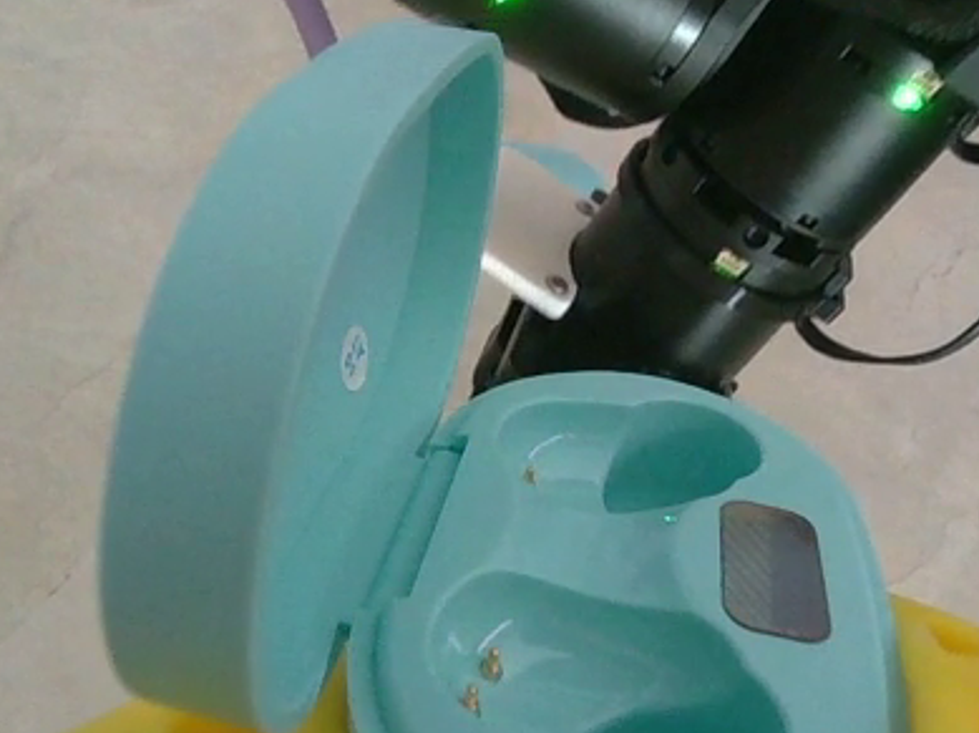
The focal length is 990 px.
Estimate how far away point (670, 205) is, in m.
0.23
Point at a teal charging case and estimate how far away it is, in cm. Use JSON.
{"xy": [597, 600], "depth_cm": 7.3}
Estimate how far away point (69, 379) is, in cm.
31.9
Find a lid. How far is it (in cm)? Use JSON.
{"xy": [300, 336], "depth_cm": 4.6}
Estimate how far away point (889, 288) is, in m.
0.52
